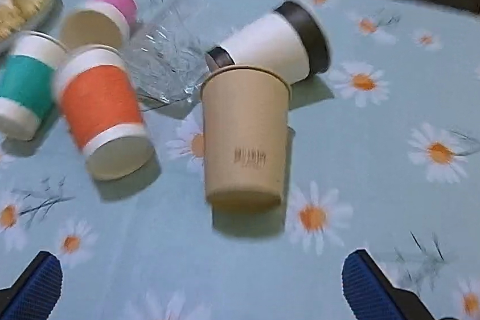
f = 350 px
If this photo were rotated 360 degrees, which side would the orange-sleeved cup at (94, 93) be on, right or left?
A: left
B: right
A
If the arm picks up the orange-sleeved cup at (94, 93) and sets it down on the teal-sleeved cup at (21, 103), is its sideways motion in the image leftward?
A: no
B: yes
B
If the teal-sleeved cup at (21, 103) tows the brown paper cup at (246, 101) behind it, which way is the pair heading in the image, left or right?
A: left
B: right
A
